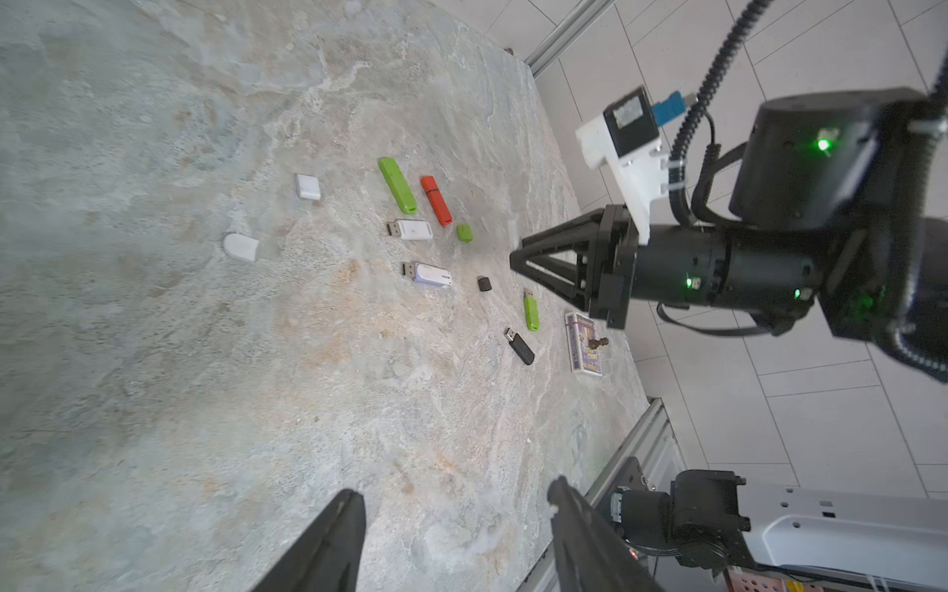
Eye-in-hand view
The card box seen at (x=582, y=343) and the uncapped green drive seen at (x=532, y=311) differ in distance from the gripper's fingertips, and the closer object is the uncapped green drive.
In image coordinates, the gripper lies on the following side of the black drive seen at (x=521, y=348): left.
